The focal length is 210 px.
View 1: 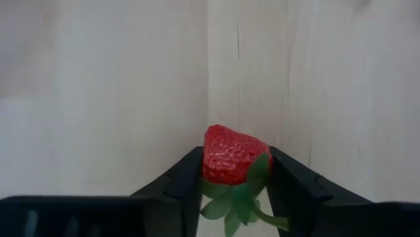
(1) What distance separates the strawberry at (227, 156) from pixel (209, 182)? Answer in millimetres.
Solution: approx 14 mm
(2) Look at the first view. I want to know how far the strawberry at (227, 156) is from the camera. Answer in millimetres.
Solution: I'd say 91 mm.
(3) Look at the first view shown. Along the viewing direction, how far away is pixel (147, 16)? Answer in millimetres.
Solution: 131 mm from the camera.
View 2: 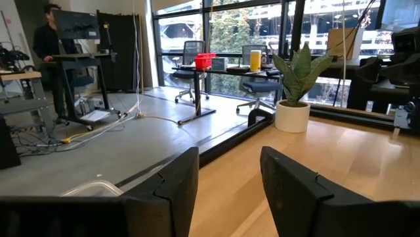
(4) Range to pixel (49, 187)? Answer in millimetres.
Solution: Roughly 1781 mm.
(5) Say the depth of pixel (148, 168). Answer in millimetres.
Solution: Somewhere near 2024 mm.
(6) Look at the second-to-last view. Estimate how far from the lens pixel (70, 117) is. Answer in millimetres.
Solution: Its depth is about 131 mm.
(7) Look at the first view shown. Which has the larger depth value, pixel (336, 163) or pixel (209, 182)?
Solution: Pixel (336, 163) is more distant.
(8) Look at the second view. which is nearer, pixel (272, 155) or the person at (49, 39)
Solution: Looks like pixel (272, 155).
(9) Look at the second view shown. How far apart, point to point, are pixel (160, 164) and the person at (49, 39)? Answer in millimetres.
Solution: Somewhere around 2457 mm.
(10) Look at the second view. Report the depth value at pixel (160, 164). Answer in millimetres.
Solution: Roughly 2111 mm from the viewpoint.
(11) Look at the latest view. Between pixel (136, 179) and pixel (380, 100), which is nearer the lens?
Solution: That would be pixel (380, 100).
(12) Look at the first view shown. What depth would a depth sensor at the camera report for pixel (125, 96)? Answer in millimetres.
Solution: Close to 130 mm.
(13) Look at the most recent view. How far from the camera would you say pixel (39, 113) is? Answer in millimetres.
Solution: The depth is 2719 mm.
